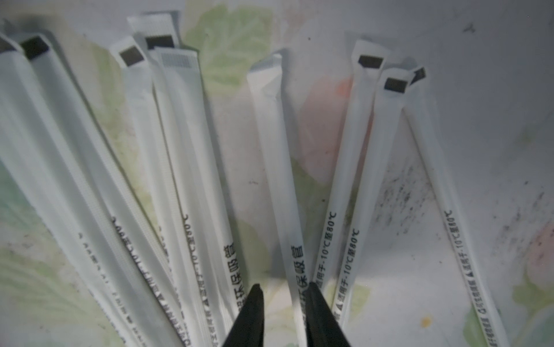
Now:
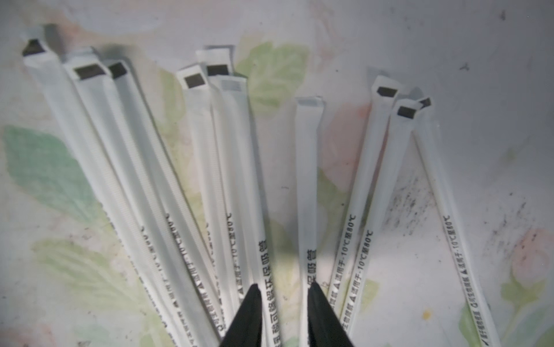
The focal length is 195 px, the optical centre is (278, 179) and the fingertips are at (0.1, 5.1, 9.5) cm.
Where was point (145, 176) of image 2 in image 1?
[83, 174]
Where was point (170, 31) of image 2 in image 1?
out of view
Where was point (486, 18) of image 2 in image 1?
out of view
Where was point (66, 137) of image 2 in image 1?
out of view
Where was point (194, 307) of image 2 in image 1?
[154, 321]
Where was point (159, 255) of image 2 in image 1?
[104, 266]
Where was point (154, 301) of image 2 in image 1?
[108, 315]
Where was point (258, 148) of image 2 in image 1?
[218, 136]
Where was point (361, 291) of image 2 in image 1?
[349, 298]
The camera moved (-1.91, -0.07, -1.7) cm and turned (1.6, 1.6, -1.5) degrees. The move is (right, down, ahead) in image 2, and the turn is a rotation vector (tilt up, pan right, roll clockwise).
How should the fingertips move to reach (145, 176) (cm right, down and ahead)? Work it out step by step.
Match in image 1: (83, 174)
Lens distortion: small
With the camera's turn undone = (83, 174) rotated by (-1.6, -1.6, 1.5) degrees = (72, 174)
Parallax in x = 72 − 145 = -73 px
Pixels from centre = 72 − 278 = -206 px
Depth = (focal length × move right − pixels from centre × move ahead) / parallax = (195 × (-1.91) − (-206) × (-1.7)) / (-73) = (-372.45 − 350.2) / (-73) = -722.65 / (-73) = 9.9 cm
Right of the camera = (x − centre x) × depth / focal length = (145 − 278) × 9.9 / 195 = -6.8 cm
Down from the camera = (y − centre y) × depth / focal length = (176 − 179) × 9.9 / 195 = -0.2 cm
Offset = (right, down, depth) − fingertips = (-6.8, -0.2, 9.9) − (0.1, 5.1, 9.5) = (-6.9, -5.3, 0.4) cm
Would closing now pinch that exact spot? no
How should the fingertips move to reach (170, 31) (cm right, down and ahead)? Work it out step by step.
Match in image 1: out of view, so can't triangulate
Depth ≈ 9.3 cm
Right of the camera ≈ -5.2 cm
Down from the camera ≈ -6.6 cm
Offset = (right, down, depth) − fingertips = (-5.2, -6.6, 9.3) − (0.1, 5.1, 9.5) = (-5.3, -11.7, -0.2) cm
Would closing now pinch that exact spot? no
